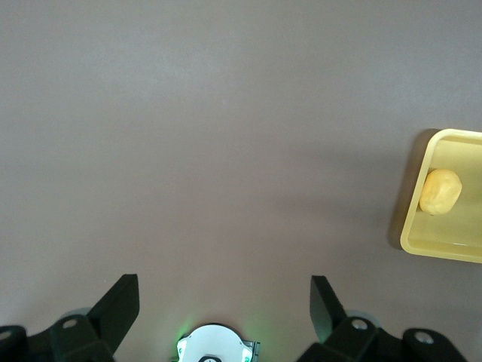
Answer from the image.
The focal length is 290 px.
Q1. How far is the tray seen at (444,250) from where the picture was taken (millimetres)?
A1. 604 millimetres

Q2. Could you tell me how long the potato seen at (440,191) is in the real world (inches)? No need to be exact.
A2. 4 inches

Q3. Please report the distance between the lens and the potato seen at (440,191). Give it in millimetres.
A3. 542 millimetres

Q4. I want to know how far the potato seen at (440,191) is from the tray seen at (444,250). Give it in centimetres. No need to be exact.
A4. 15 centimetres

